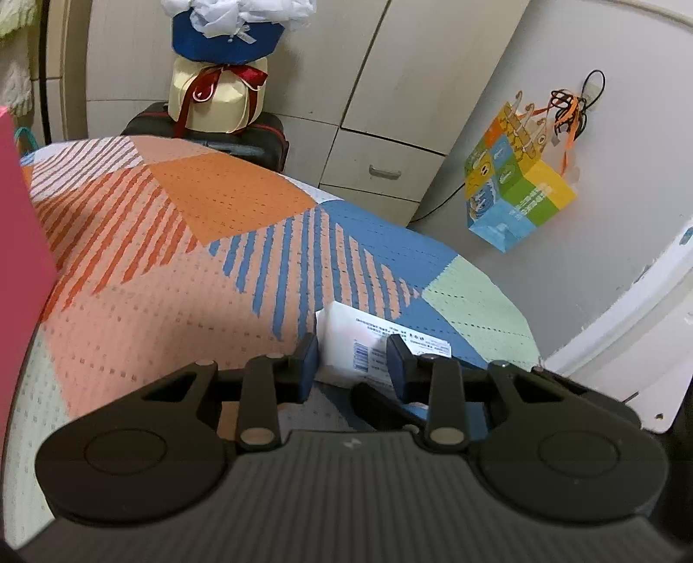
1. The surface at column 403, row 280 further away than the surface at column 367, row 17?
no
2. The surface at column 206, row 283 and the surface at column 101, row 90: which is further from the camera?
The surface at column 101, row 90 sits farther back.
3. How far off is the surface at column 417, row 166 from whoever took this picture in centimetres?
Its depth is about 92.4 centimetres.
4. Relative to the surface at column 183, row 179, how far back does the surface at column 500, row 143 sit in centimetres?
Close to 32.7 centimetres.
